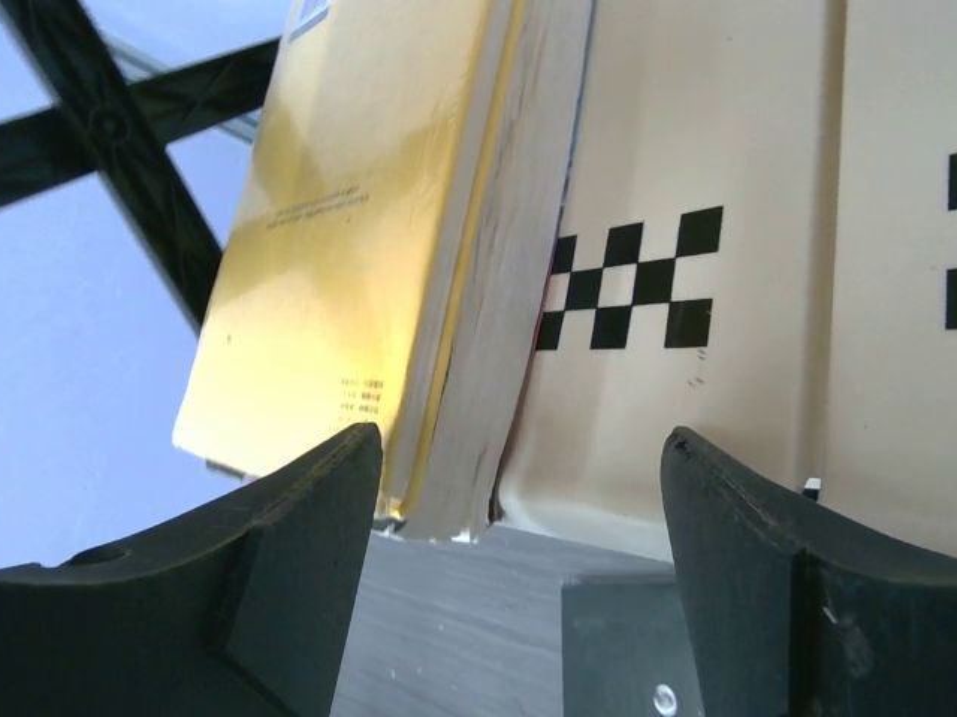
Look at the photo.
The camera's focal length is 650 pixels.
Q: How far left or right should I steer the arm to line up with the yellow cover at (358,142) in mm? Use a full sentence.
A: In the left-right direction, the yellow cover at (358,142) is displaced from the claw by 54 mm to the left.
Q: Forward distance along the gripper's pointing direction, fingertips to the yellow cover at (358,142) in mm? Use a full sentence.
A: In the gripper's forward direction, the gap from the tips to the yellow cover at (358,142) measures 110 mm.
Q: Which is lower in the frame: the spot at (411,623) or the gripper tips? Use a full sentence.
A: The spot at (411,623) is lower in the frame.
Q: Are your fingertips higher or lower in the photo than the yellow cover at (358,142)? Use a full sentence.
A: In the photo, the fingertips appear lower than the yellow cover at (358,142).
